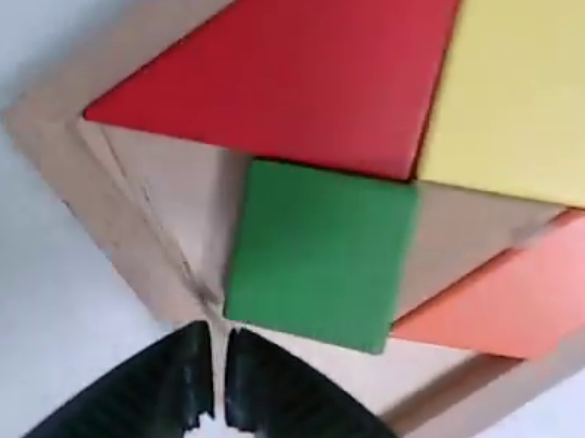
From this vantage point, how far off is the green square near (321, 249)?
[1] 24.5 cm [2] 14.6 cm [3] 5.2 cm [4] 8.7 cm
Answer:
2
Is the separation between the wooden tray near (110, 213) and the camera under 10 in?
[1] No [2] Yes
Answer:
2
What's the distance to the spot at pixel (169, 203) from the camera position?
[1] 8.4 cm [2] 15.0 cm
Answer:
2
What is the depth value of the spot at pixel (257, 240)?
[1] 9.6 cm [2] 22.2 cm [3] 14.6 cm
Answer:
3
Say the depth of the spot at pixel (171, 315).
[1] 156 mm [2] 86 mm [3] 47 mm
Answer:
1
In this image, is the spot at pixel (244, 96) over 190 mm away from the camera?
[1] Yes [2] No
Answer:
2
